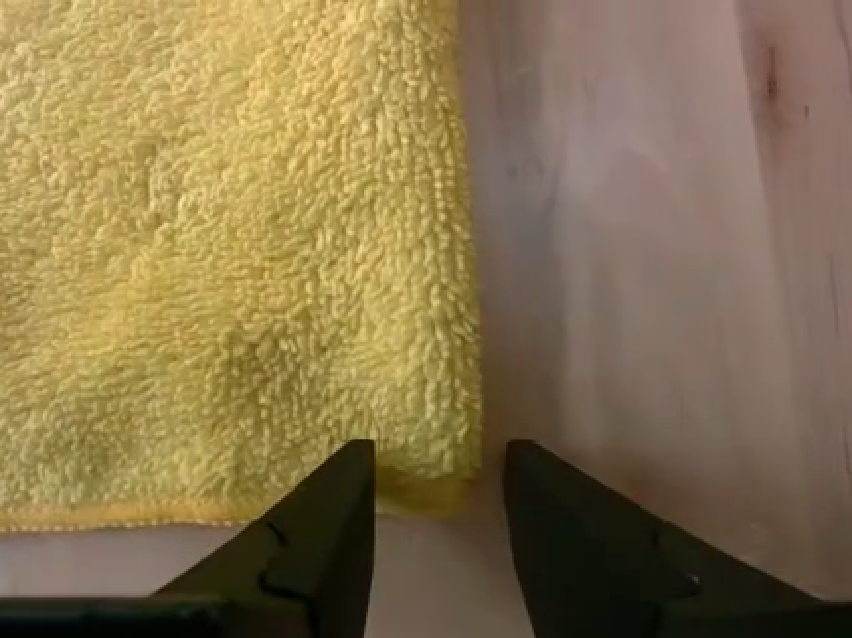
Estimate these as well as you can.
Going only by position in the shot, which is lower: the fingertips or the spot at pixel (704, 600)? the spot at pixel (704, 600)
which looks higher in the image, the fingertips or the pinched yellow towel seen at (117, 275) the pinched yellow towel seen at (117, 275)
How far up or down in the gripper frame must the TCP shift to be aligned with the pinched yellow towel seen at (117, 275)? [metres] up: 0.030m
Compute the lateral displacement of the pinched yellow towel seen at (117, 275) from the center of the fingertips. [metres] left: 0.062m
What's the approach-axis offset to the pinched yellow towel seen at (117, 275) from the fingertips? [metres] 0.021m
